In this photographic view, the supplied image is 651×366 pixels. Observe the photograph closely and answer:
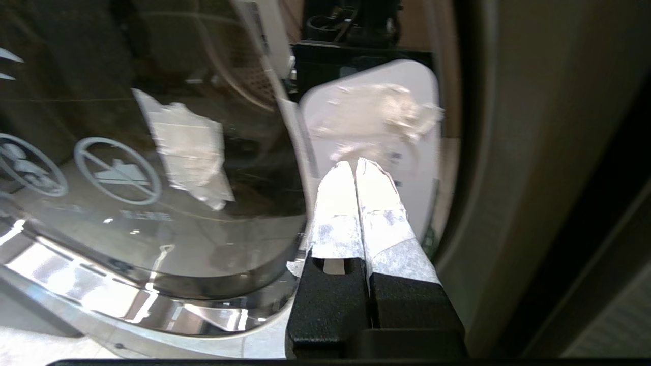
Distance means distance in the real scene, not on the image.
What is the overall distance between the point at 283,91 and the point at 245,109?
0.134 feet

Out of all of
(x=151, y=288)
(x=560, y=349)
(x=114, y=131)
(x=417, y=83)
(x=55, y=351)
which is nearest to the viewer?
(x=417, y=83)

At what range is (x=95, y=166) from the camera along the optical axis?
0.210 meters

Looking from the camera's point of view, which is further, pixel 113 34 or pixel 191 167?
pixel 191 167

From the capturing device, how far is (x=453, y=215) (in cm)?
18.0

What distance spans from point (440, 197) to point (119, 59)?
0.172 meters

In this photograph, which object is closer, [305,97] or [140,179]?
[305,97]

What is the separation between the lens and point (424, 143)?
14.1 cm

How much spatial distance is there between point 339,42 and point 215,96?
77 millimetres

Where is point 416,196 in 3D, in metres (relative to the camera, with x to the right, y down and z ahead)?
(0.046, 0.008, 0.166)

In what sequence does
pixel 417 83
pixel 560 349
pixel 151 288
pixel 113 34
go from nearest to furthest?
pixel 417 83 < pixel 113 34 < pixel 560 349 < pixel 151 288

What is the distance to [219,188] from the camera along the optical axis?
0.207 metres

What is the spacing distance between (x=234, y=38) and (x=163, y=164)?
0.097 meters

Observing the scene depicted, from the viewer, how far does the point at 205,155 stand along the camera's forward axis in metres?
0.189

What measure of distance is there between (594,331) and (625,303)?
0.134ft

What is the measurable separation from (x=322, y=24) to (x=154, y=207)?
0.183m

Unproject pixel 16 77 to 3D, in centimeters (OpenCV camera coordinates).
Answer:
(-16.8, -5.6, 17.7)

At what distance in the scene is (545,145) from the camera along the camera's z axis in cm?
14.2

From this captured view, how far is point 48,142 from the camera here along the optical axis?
8.00 inches

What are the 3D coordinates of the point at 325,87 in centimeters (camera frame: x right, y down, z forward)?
(0.0, -3.7, 12.9)

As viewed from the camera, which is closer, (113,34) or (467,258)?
(113,34)

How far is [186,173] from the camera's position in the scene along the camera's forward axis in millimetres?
198

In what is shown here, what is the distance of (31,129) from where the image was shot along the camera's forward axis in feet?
0.655
